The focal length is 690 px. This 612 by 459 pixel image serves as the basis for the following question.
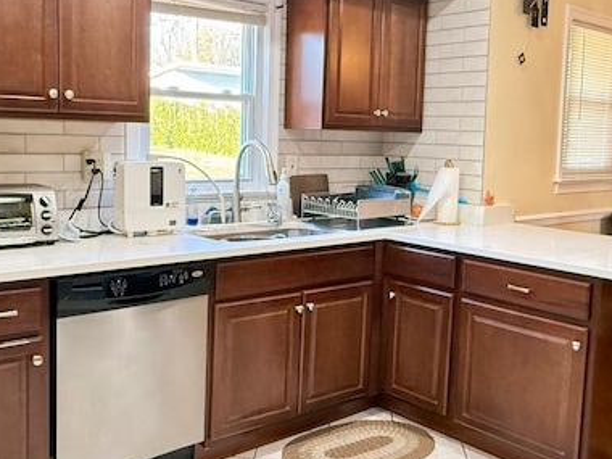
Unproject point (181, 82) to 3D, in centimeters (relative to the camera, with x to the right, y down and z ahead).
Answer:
(-60, -71, 331)

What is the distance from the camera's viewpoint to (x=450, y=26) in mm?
3731

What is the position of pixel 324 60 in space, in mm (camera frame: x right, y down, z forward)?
(93, -842, 3402)

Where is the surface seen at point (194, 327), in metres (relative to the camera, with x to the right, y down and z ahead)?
(-0.42, 0.37, 2.64)

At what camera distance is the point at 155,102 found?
323cm

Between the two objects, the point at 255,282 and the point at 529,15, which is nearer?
the point at 255,282

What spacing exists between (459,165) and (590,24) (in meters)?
1.34

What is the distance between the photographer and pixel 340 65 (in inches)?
136

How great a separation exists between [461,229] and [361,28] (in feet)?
3.79

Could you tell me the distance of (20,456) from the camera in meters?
2.29

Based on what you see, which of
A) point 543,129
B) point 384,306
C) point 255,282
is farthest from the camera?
point 543,129

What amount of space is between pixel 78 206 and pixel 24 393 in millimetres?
912

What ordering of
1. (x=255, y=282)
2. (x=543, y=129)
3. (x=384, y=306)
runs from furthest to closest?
(x=543, y=129), (x=384, y=306), (x=255, y=282)

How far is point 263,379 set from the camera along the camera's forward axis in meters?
2.89

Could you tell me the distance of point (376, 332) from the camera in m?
3.31

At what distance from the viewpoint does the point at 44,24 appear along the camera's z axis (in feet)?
8.10

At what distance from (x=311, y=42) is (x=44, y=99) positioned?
1.45 m

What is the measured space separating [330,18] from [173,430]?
2.05 metres

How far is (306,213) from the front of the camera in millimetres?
3635

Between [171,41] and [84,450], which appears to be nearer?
[84,450]

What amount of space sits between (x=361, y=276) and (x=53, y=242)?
135 cm

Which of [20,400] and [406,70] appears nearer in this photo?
[20,400]

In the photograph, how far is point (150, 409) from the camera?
2556 mm
